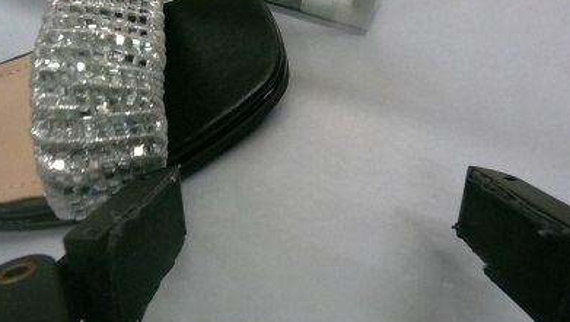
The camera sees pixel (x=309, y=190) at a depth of 12.2cm.
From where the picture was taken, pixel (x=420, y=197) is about 12.1cm away.
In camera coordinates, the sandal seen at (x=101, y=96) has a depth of 8.0cm.
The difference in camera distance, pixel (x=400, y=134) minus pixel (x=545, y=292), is 7.2cm.
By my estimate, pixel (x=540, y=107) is 14.0cm from the camera.
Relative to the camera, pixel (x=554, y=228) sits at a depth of 6.0cm.
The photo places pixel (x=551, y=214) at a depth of 6.2cm.
